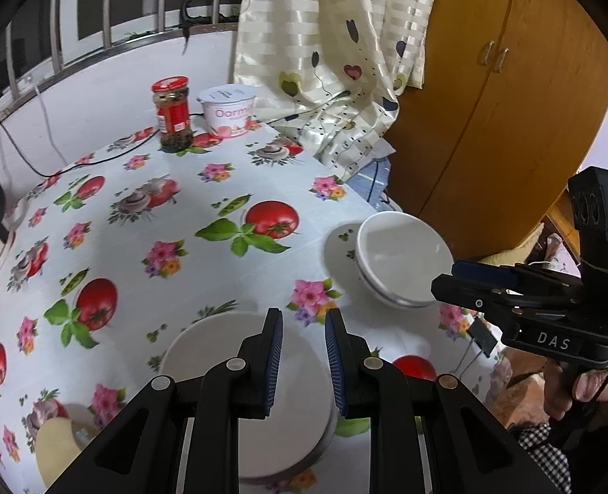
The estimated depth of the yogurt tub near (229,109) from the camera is 15.0 in.
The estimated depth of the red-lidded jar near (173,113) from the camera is 13.0 in.
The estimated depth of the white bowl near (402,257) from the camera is 10.7 in.
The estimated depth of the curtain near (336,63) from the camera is 20.6 in.
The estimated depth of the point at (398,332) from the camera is 9.5 in.
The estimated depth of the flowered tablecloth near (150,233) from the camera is 10.8 in.
